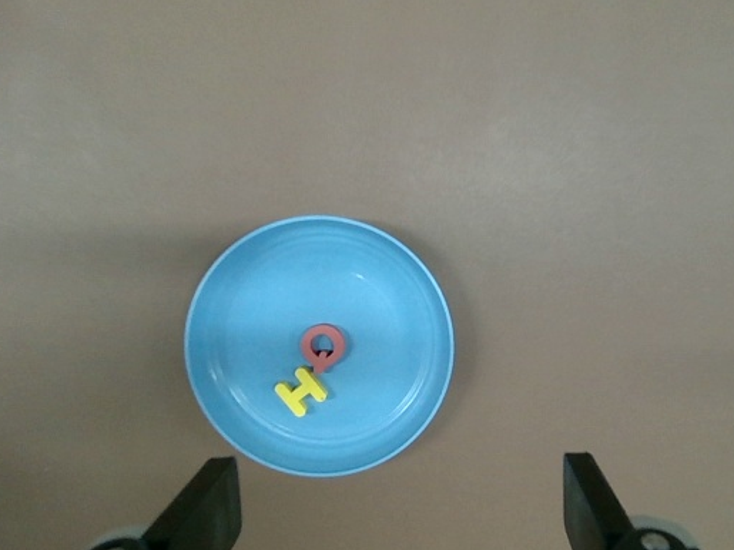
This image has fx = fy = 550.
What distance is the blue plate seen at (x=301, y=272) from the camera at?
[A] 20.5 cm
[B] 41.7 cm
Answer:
[B] 41.7 cm
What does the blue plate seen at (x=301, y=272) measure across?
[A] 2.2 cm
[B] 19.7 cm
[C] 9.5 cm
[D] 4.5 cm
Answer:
[B] 19.7 cm
